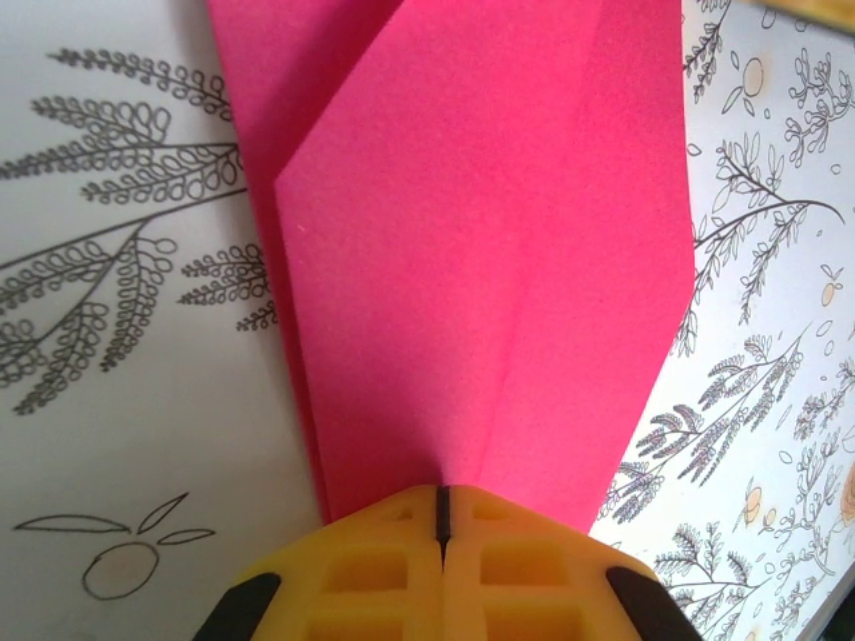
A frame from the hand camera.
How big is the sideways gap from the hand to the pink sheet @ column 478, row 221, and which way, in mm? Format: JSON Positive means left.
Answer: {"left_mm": -6}
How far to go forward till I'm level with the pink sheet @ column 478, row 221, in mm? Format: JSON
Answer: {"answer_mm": 13}
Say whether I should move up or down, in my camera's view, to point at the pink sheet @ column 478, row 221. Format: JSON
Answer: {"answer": "up"}
